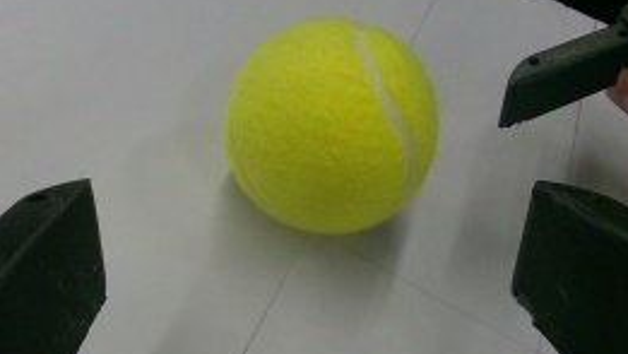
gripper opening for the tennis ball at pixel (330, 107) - 6.1 cm
